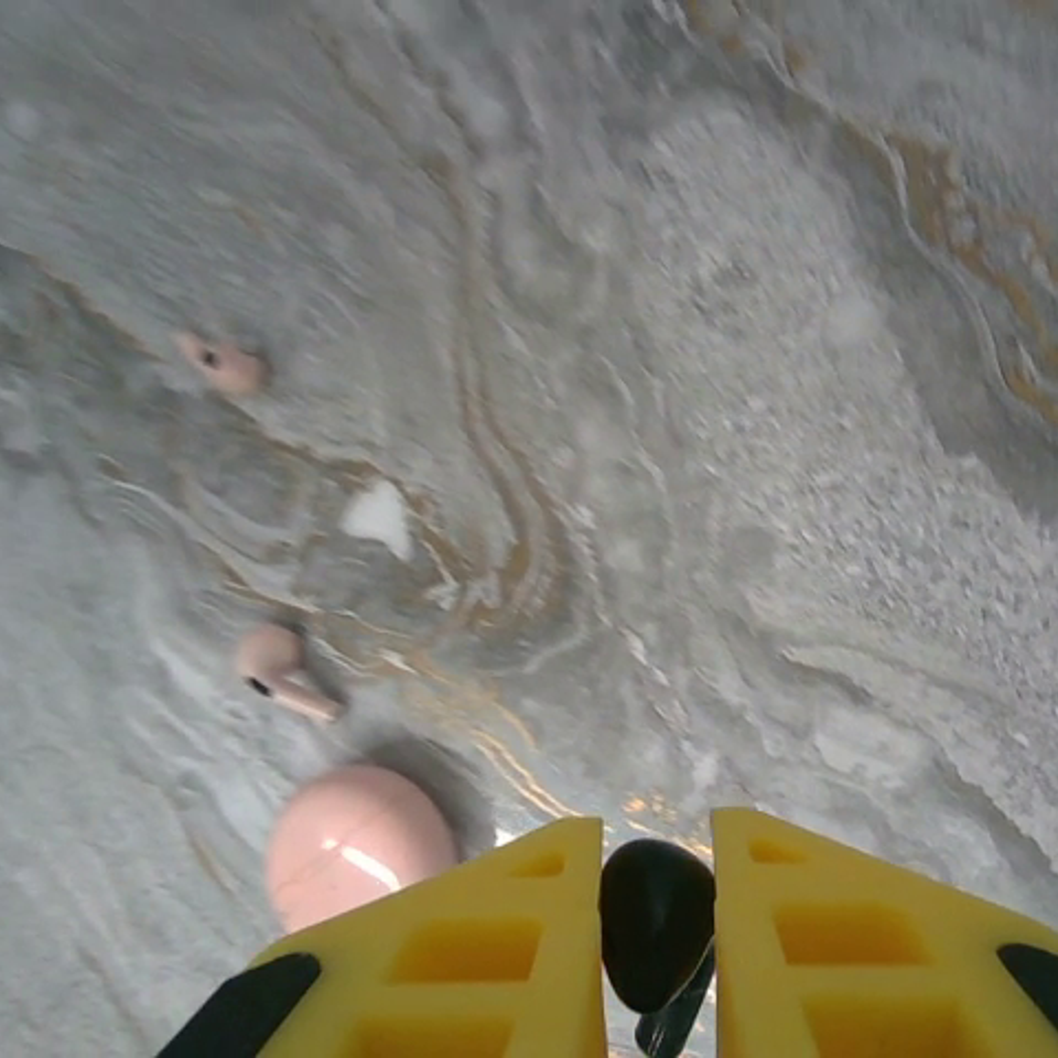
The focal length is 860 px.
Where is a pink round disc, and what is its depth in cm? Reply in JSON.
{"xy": [358, 845], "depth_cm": 20.2}
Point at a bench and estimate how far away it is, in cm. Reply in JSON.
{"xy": [929, 439], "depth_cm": 18.3}
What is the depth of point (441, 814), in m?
0.22
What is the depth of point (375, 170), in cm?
22.4
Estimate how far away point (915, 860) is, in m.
0.18
